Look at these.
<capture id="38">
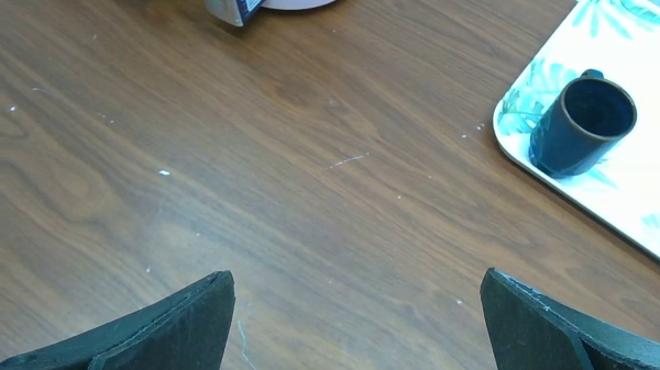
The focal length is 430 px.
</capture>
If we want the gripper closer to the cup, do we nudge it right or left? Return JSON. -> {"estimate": "right"}
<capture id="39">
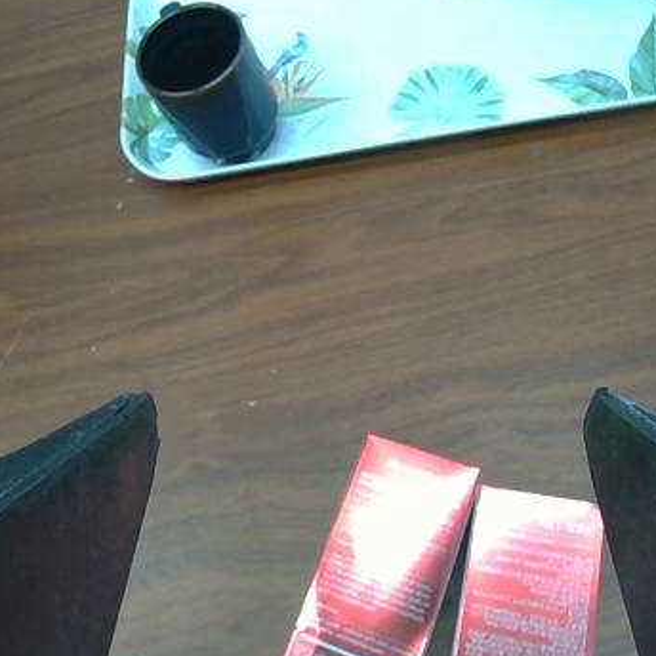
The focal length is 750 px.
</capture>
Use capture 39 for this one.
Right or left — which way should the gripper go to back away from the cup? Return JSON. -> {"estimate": "right"}
